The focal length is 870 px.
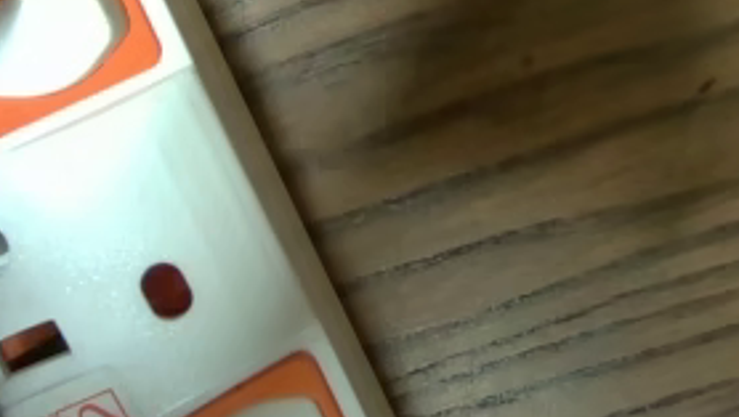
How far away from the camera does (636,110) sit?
0.119m

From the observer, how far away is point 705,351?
13.1 centimetres

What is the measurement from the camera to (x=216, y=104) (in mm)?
100

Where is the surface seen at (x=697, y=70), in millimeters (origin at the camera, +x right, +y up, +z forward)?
(45, 19, 117)

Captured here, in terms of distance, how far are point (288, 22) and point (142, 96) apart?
0.087 feet

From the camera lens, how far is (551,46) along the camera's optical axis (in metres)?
0.116

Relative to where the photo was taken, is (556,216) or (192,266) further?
(556,216)

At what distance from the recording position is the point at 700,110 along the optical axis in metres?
0.119

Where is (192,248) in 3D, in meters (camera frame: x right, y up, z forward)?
(-0.020, -0.004, 0.101)

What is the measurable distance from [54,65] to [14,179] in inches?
0.53

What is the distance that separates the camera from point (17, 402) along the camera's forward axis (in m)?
0.103

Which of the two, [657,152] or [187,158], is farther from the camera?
[657,152]

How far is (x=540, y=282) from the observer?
5.01 inches

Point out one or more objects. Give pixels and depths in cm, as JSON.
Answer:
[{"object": "socket", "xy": [81, 237], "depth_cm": 9.8}]

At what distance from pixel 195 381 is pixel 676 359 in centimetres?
7.2

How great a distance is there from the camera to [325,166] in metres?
0.121
